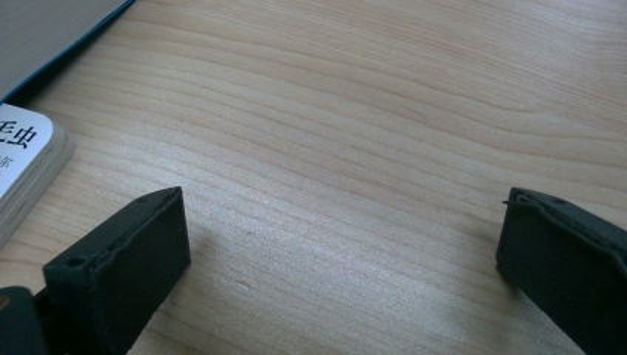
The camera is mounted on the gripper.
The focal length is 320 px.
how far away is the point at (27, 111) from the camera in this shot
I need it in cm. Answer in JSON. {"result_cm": 10.8}
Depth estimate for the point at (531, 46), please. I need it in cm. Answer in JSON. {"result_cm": 13.5}
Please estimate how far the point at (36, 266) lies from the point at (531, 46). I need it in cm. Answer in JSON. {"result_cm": 19.8}
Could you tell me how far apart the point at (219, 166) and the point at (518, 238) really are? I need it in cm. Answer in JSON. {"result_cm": 9.0}
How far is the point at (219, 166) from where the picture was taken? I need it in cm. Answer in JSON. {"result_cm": 11.1}
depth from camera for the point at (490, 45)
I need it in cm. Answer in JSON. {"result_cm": 13.5}
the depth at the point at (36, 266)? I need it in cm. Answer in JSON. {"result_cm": 9.6}
